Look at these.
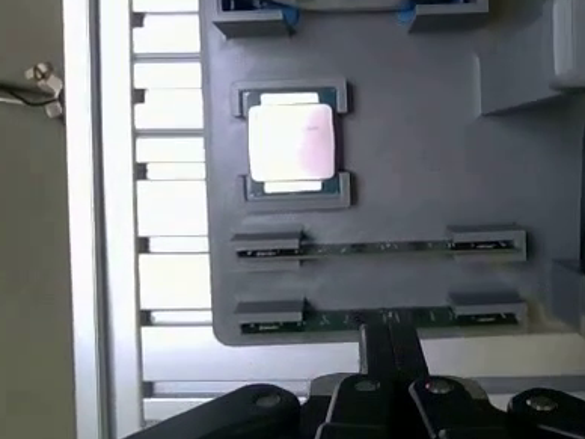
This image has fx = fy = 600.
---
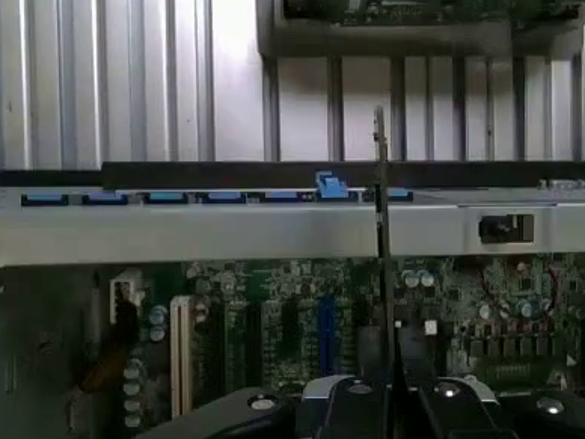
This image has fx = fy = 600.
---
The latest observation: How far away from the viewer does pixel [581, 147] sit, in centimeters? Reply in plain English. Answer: Pixel [581, 147] has a depth from the camera of 37.6 centimetres.
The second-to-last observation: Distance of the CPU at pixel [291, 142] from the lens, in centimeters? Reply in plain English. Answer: The depth of the CPU at pixel [291, 142] is 29.4 centimetres.
